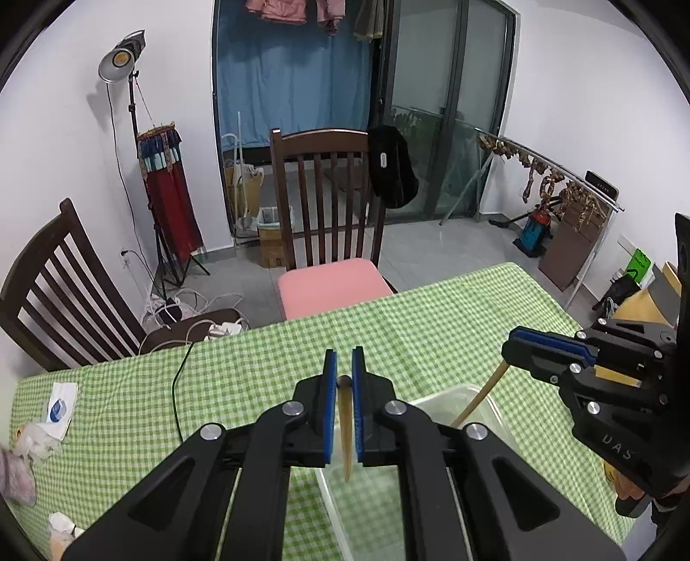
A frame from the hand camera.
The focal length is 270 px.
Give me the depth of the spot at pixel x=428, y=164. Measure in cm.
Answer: approximately 198.1 cm
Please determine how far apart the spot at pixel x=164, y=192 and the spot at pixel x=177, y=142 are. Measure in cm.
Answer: approximately 25.7 cm
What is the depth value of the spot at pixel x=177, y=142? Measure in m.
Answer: approximately 0.950 m
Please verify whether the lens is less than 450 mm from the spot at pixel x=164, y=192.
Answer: no
